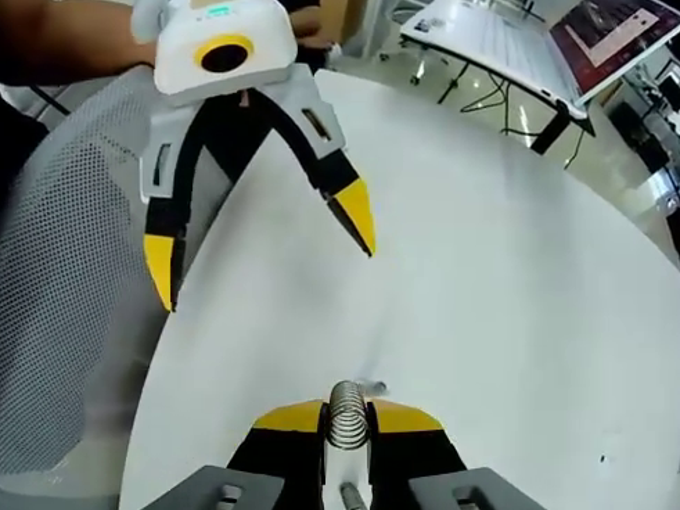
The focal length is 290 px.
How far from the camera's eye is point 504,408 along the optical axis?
24.1 cm

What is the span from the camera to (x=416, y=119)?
0.402 m

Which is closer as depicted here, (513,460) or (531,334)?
(513,460)

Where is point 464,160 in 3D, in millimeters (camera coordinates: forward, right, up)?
(379, 177, 138)

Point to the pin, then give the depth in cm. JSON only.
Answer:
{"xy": [353, 503], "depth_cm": 16.0}

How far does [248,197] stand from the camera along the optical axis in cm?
30.5

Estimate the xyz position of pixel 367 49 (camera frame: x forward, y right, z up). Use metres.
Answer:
(1.828, 0.211, 1.567)

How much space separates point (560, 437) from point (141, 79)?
57.0 centimetres

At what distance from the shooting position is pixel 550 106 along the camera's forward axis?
0.886ft

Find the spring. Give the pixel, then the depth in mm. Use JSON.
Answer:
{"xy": [352, 412], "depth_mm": 103}

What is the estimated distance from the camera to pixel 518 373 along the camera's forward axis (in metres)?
0.258

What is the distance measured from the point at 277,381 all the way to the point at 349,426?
15.2cm

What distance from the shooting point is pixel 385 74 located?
1.804m

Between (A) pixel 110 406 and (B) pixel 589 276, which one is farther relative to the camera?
(B) pixel 589 276

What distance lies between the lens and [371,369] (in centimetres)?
24.6

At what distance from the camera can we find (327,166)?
0.171m

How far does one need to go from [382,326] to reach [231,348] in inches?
5.48

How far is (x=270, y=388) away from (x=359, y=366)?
0.080 metres

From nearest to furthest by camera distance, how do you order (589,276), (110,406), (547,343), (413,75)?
(110,406)
(547,343)
(589,276)
(413,75)
